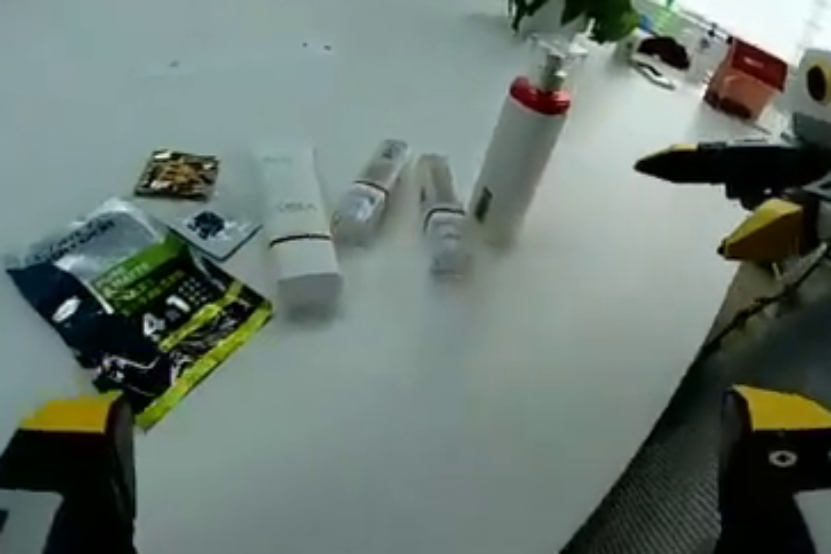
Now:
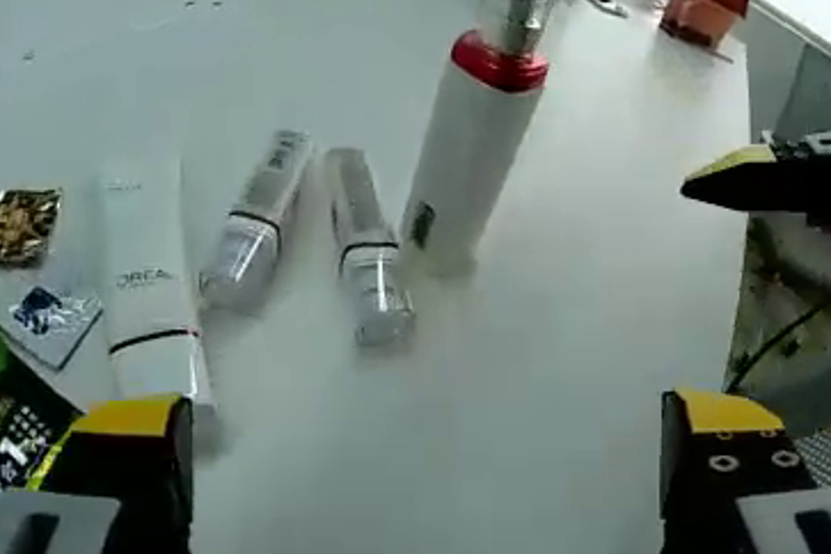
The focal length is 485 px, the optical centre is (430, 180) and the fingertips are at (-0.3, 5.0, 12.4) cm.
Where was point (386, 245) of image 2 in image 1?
[458, 212]
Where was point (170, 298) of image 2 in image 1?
[317, 220]
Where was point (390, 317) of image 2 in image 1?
[457, 255]
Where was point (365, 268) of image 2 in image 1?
[443, 223]
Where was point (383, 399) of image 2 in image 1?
[449, 312]
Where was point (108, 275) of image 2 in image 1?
[268, 205]
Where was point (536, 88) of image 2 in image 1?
[564, 114]
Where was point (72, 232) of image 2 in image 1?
[230, 183]
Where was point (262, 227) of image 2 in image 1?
[376, 191]
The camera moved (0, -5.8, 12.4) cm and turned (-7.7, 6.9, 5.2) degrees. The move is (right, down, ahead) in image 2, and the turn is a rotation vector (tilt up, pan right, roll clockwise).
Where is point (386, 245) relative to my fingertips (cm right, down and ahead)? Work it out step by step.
Match in image 1: (458, 212)
Lens distortion: small
Without the rotation = (458, 212) rotated by (7.7, -6.9, -5.2) degrees = (399, 147)
Parallax in y = 147 - 245 = -98 px
Pixels from centre = 147 - 180 = -33 px
Depth = (focal length * move down - pixels from centre * move ahead) / parallax = (485 * (-5.8) - (-33) * 12.4) / (-98) = (-2813 - (-409.2)) / (-98) = -2403.8 / (-98) = 24.5 cm
Right of the camera = (x - centre x) * depth / focal length = (386 - 430) * 24.5 / 485 = -2.2 cm
Down from the camera = (y - centre y) * depth / focal length = (245 - 180) * 24.5 / 485 = 3.3 cm
From the fingertips = (right, down, depth) - fingertips = (-2.2, 3.3, 24.5) - (-0.3, 5.0, 12.4) = (-1.9, -1.7, 12.1) cm
Between the fingers? no
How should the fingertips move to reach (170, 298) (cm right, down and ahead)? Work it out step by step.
Match in image 1: (317, 220)
Lens distortion: too large to triangulate
Depth ~ 18.3 cm
Right of the camera ~ -11.2 cm
Down from the camera ~ 5.1 cm
From the fingertips = (right, down, depth) - fingertips = (-11.2, 5.1, 18.3) - (-0.3, 5.0, 12.4) = (-10.9, 0.1, 5.9) cm
Between the fingers? no
